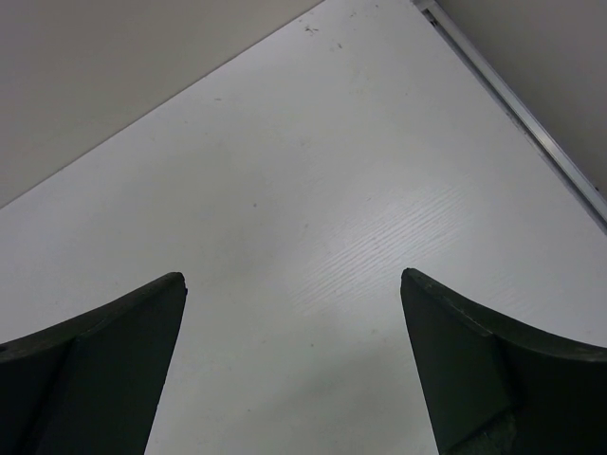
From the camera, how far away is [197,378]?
0.371m

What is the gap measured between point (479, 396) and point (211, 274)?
1.100 ft

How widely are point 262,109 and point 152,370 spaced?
0.348 m

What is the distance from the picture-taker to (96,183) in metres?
0.432

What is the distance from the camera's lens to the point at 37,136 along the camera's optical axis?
0.379 m

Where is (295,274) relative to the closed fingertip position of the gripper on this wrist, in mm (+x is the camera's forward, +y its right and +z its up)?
(226, -5, -25)

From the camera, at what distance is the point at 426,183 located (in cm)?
37.1

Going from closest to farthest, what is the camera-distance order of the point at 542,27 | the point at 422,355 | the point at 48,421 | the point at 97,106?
the point at 48,421 < the point at 422,355 < the point at 542,27 < the point at 97,106

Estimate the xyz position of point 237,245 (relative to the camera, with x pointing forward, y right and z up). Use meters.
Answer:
(0.391, -0.071, -0.015)

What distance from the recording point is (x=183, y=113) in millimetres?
431

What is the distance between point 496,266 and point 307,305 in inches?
7.11

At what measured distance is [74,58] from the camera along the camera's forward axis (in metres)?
0.327

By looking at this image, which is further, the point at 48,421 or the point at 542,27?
the point at 542,27

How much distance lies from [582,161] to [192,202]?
40.7cm

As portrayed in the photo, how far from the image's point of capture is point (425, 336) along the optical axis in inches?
4.67

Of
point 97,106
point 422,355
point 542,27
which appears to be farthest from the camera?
point 97,106

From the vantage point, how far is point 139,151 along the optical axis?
1.414 feet

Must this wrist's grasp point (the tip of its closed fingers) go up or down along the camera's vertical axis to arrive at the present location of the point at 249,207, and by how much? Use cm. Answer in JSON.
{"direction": "up", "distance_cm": 4.4}

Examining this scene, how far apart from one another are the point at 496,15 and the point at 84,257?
19.98 inches

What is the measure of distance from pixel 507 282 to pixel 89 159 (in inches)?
18.49

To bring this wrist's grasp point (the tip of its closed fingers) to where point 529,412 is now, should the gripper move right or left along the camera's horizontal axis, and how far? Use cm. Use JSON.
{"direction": "right", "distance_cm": 4.4}

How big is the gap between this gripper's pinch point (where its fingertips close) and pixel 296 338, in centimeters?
23.0

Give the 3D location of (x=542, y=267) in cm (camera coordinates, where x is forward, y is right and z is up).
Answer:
(33.8, 21.6, -3.4)

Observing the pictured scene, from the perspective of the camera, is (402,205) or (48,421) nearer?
(48,421)

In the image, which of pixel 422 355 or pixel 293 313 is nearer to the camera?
pixel 422 355

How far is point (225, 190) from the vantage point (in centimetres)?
40.5

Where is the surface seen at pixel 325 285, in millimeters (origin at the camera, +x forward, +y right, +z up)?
(368, 20, -54)
